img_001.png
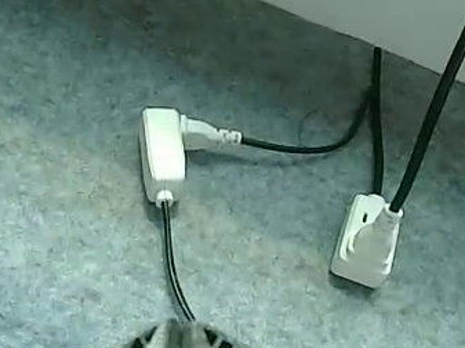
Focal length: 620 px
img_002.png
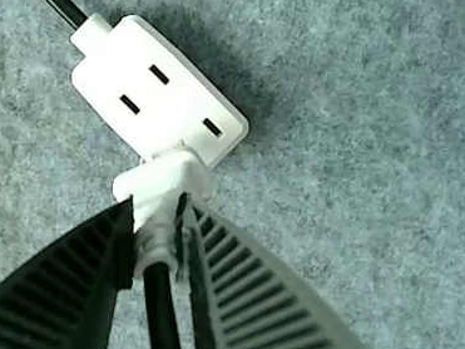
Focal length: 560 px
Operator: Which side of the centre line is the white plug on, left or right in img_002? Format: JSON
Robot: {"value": "left"}
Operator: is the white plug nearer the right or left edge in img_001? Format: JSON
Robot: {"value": "right"}
